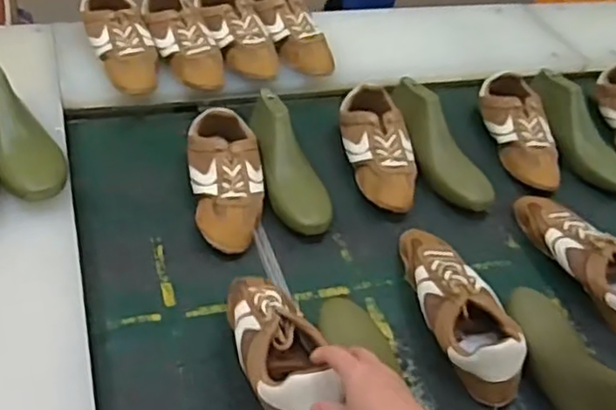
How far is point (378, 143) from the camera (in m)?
0.995
